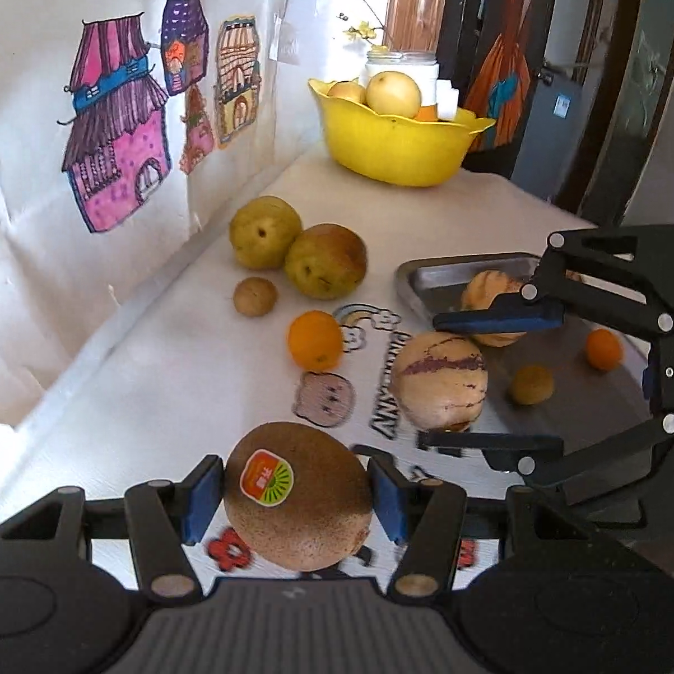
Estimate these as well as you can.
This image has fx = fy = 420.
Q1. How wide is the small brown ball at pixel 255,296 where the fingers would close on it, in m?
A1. I'd estimate 0.03 meters.

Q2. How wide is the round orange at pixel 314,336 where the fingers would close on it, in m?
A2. I'd estimate 0.03 meters.

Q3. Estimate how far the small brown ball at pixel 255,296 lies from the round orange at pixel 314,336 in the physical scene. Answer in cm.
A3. Roughly 6 centimeters in a straight line.

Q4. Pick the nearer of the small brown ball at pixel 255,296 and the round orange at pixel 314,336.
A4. That would be the round orange.

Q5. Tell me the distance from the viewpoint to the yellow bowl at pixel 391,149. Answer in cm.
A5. It's about 38 centimeters away.

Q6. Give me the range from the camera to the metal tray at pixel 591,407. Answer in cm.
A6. Depth: 24 centimeters.

